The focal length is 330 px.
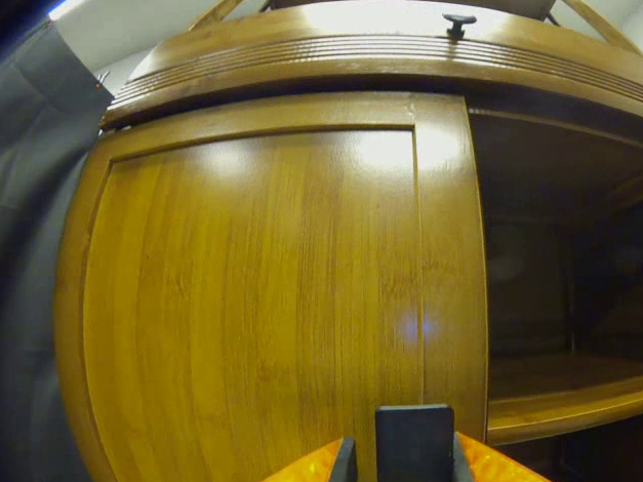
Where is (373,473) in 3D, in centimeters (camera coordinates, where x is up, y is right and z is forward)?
(-13.1, 2.0, 12.4)

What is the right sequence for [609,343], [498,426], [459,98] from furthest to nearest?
1. [609,343]
2. [459,98]
3. [498,426]

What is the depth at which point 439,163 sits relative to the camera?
6.69 inches

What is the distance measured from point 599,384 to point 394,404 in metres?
0.20

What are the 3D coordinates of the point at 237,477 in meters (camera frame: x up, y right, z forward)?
(-0.145, -0.058, 0.136)

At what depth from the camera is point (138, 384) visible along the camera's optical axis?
160 mm

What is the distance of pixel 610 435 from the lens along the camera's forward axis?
0.808ft

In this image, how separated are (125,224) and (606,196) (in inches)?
19.33

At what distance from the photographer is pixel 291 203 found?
176 mm

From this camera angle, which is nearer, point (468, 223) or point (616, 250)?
point (468, 223)

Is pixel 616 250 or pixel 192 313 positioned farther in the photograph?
pixel 616 250

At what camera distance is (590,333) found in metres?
0.37

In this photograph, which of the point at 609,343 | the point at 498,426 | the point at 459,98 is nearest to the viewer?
the point at 498,426

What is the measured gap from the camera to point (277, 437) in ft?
0.46

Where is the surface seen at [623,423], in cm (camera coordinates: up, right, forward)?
(-26.9, 39.6, 23.0)

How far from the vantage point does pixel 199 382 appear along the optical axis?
0.510 feet

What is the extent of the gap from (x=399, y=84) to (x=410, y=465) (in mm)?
237

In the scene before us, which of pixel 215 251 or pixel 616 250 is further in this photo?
pixel 616 250

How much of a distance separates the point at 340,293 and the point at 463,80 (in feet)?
0.57

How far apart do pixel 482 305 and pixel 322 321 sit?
0.264 feet

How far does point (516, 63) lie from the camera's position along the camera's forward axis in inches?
7.04

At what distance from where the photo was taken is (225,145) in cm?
19.5

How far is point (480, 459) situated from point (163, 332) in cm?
17.3
